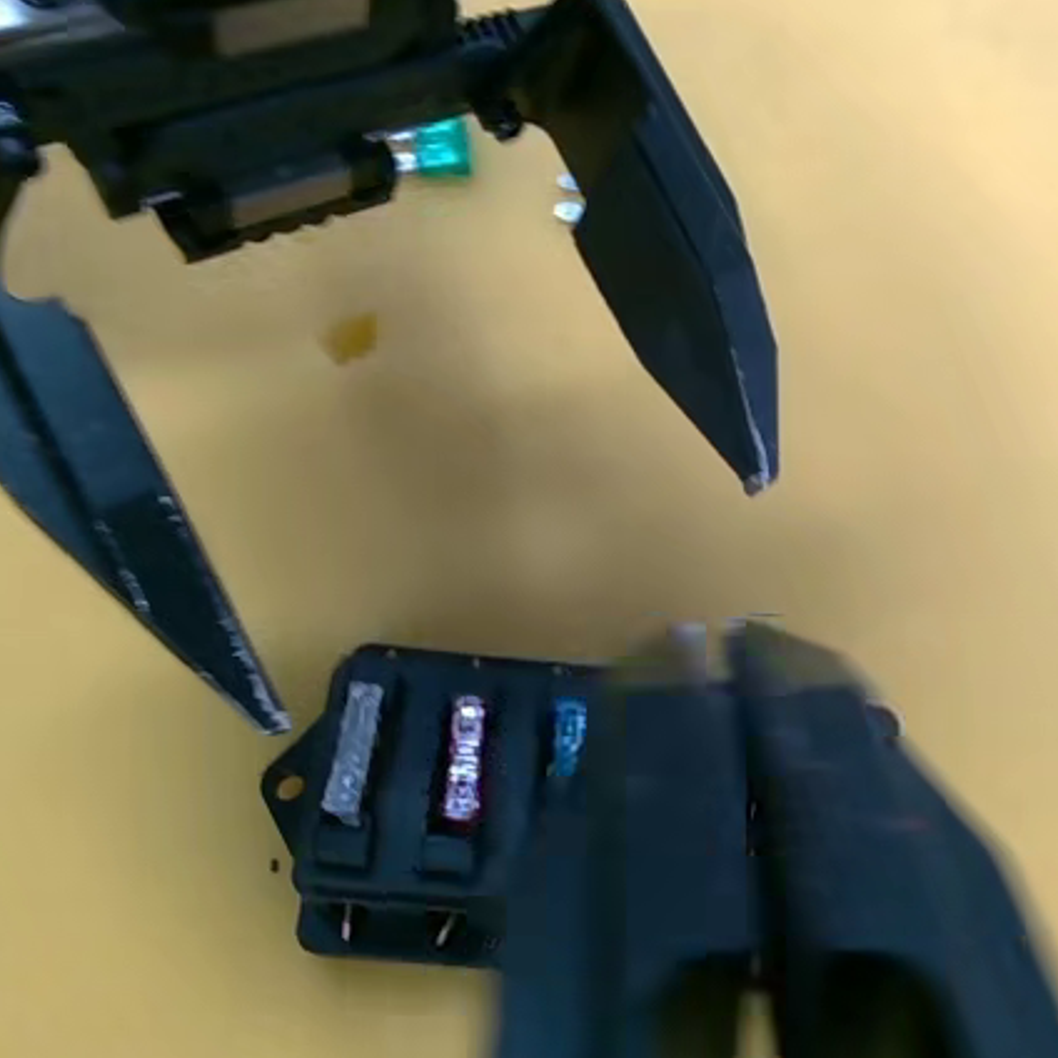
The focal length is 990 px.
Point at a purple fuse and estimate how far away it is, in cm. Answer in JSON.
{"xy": [467, 719], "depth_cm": 15.1}
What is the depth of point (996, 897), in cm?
6.3
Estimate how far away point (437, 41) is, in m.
0.137
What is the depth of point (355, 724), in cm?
14.6
